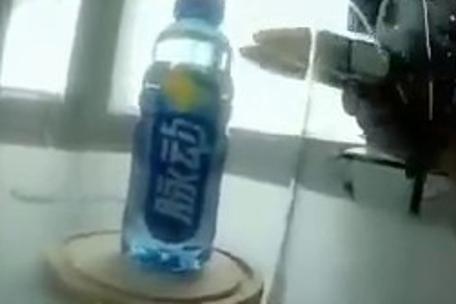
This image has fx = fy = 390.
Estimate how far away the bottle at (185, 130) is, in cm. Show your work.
Physical size ≈ 6.1 cm
Edge pixels: (139, 124), (225, 136)
Size in pixels = √((225 − 139)² + (136 − 124)²) = 87 px
Depth = focal length × physical size / size in pixels = 390 × 6.1 / 87 = 27.3 cm
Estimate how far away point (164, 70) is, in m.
0.261
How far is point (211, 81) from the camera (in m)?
0.260
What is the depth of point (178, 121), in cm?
25.8
